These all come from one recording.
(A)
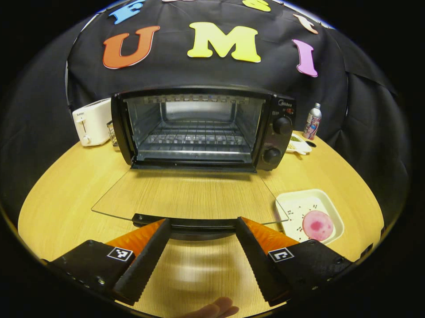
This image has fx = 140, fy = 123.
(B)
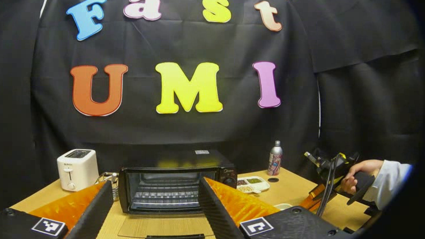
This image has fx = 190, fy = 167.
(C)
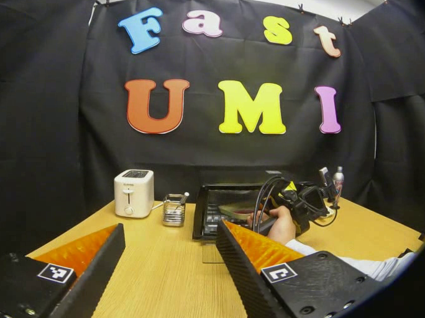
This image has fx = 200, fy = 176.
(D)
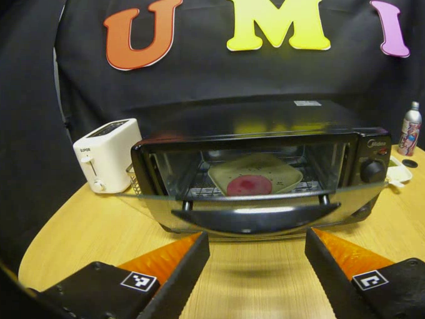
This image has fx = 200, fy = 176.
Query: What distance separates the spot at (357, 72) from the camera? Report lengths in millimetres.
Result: 455 millimeters
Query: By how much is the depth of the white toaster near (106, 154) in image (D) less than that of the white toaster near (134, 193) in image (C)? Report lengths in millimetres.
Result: 175 millimeters
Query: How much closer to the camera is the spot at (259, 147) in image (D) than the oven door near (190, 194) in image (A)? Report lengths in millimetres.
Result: 44 millimeters
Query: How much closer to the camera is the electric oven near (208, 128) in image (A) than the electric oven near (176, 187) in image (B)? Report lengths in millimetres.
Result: 199 millimeters
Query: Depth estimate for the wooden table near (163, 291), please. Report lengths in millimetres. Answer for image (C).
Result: 283 millimeters
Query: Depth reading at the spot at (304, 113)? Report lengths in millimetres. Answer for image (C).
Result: 908 millimeters
